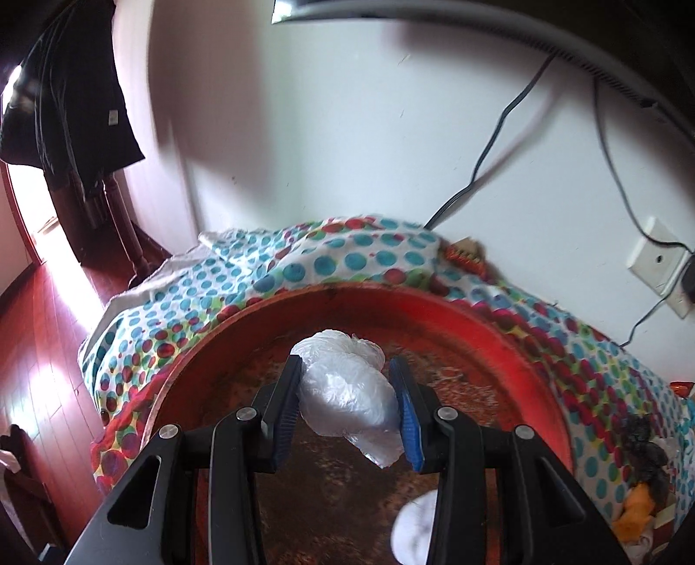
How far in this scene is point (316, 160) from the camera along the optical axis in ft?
1.310

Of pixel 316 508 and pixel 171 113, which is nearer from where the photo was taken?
pixel 316 508

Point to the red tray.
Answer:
(499, 356)

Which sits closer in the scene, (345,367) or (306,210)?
(345,367)

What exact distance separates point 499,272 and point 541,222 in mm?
100

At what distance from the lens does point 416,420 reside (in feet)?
0.247

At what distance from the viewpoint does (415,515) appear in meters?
0.117

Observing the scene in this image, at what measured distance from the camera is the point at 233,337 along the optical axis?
20.6 cm

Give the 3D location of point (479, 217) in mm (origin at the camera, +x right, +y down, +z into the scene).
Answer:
(177, -104, 314)

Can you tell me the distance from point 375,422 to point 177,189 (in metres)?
0.949

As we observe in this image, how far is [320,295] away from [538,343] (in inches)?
10.22

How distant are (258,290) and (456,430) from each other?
0.247m

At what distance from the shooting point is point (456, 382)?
0.221 m

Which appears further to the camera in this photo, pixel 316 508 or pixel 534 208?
pixel 534 208

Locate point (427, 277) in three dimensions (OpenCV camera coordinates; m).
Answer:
(0.092, -0.020, 0.294)

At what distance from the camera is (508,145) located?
0.237 metres

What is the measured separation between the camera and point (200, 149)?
541 millimetres

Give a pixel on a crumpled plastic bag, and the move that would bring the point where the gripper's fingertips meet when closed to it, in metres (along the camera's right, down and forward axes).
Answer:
(347,391), offset (-0.001, 0.001, -0.028)

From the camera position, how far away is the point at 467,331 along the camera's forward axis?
0.768ft
